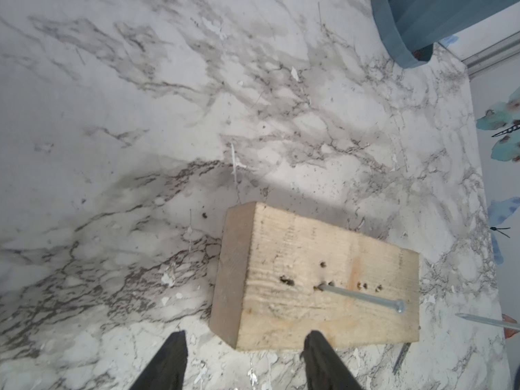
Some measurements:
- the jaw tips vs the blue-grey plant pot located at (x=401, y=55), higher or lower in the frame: Lower.
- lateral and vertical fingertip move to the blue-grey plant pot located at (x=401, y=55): 210 mm to the right / 120 mm up.
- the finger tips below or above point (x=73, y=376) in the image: Above.
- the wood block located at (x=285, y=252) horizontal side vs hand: Right.
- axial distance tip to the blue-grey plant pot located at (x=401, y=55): 294 mm.
